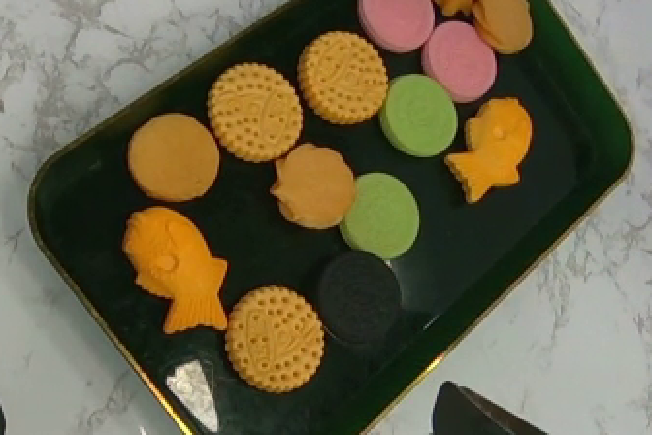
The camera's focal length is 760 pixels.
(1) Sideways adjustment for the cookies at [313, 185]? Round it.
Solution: It comes to 0.05 m right.
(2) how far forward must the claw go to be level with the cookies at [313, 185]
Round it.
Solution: 0.20 m from the fingertips.
